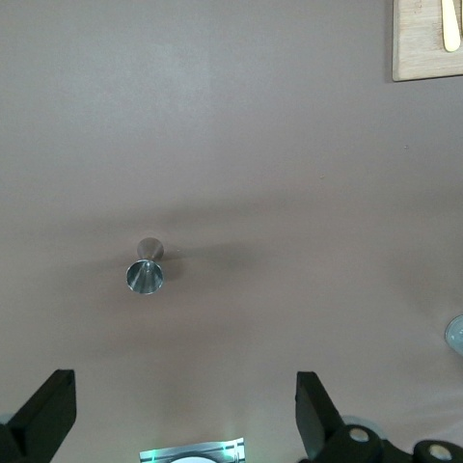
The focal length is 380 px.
1. how much distance between gripper fingers and the jigger
A) 7 in
B) 39 in
C) 13 in
D) 23 in
C)
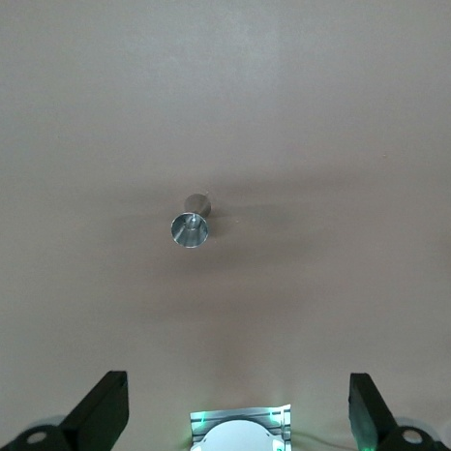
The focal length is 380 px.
2. how much distance between gripper fingers and the jigger
A) 80 in
B) 44 in
C) 13 in
D) 24 in
C)
